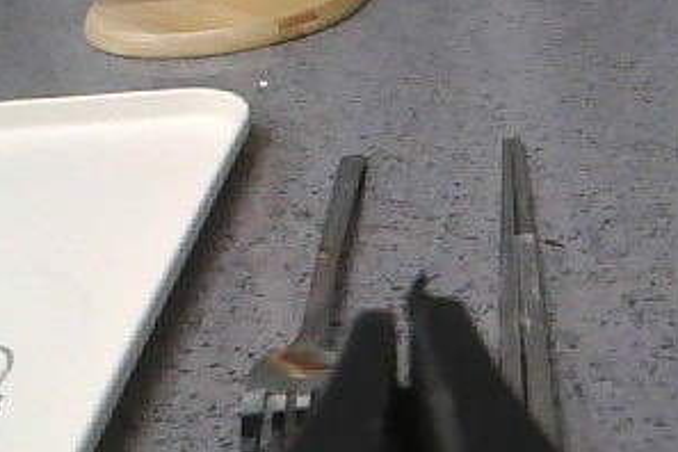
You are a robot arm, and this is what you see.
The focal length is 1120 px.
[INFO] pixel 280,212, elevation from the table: 0 cm
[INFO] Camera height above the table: 17 cm
